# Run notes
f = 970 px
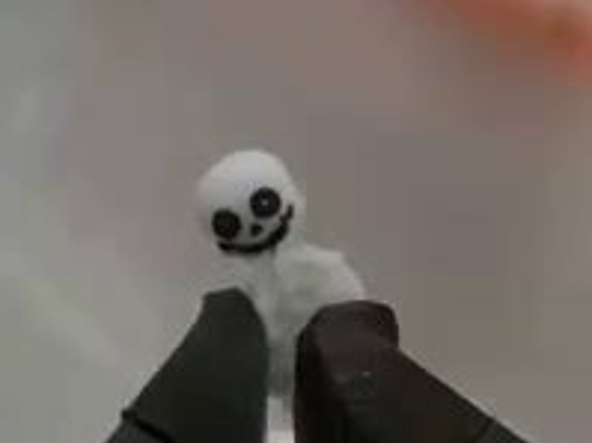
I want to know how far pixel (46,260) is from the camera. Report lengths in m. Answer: 0.224 meters.
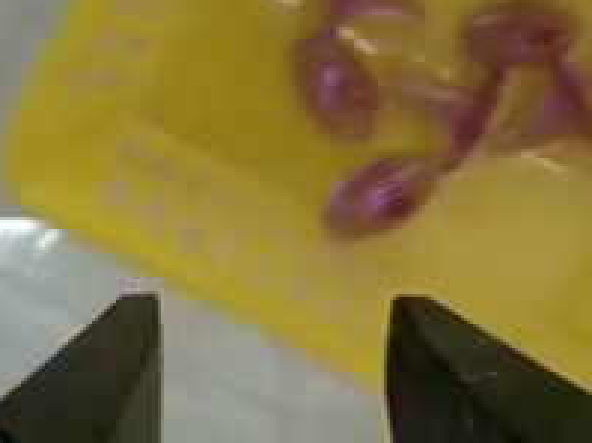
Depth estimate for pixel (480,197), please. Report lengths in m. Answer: 0.211 meters.
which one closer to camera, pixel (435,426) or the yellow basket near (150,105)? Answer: Pixel (435,426).
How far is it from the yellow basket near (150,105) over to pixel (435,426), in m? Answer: 0.119 meters.
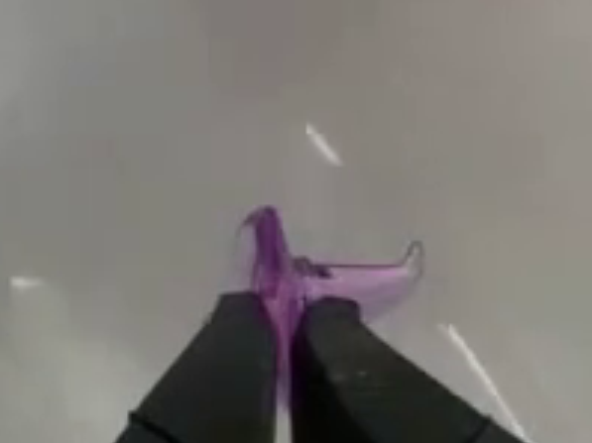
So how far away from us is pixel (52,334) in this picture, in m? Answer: 0.175 meters.
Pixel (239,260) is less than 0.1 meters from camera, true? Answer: Nope.
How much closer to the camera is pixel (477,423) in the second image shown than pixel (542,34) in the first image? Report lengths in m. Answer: 0.112 meters.
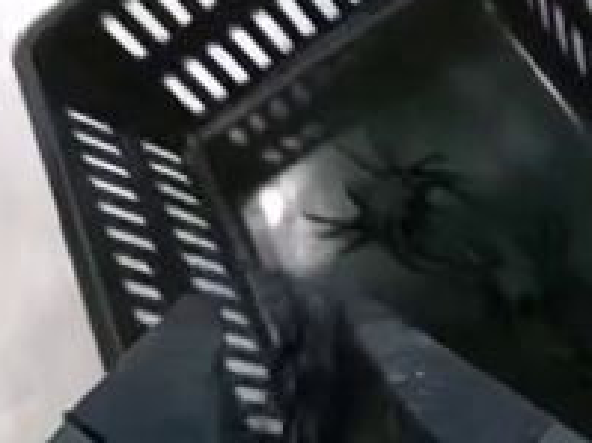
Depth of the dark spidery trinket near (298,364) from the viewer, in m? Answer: 0.216 meters.
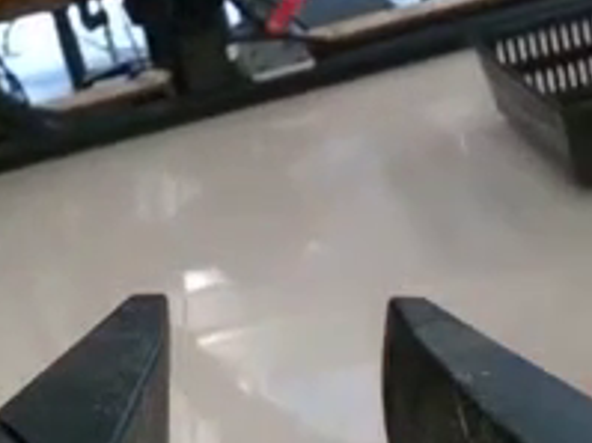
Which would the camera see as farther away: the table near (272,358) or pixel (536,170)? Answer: Pixel (536,170).
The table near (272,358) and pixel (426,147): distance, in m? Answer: 0.241 meters.
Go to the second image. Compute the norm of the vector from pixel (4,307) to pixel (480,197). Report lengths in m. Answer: 0.104 meters.
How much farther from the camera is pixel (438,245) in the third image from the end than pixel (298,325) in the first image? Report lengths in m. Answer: 0.083 meters.
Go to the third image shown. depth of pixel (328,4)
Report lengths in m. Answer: 0.178 meters.
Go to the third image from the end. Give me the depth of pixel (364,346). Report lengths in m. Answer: 0.094 meters.
